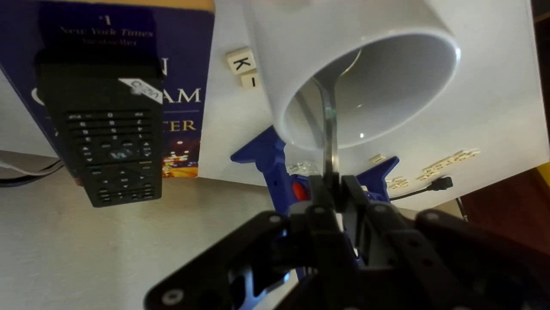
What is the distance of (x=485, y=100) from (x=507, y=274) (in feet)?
1.23

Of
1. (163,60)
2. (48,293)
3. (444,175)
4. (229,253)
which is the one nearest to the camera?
(229,253)

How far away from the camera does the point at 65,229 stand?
0.30 meters

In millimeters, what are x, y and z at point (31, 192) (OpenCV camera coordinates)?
(-228, 33, 293)

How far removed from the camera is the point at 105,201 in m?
0.26

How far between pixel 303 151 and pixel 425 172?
332mm

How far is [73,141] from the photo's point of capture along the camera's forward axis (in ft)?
0.60

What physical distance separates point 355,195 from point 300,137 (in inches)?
1.44

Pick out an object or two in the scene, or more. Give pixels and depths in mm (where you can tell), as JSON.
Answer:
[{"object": "spoon", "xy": [330, 125]}, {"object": "book", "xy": [189, 70], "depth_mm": 192}, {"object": "remote", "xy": [114, 135], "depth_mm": 186}, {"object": "mug", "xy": [310, 42]}]

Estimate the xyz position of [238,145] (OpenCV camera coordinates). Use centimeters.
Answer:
(-4.1, -1.3, 34.3)

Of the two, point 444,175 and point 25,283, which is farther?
point 444,175

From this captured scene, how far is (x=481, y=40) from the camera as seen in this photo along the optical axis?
0.28 metres

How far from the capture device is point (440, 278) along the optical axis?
3.18 inches

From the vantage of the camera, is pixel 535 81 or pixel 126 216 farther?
pixel 535 81

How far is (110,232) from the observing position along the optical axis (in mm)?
331

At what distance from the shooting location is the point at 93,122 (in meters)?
0.17

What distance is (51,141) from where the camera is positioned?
0.714ft

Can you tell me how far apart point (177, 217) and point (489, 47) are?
38.8cm
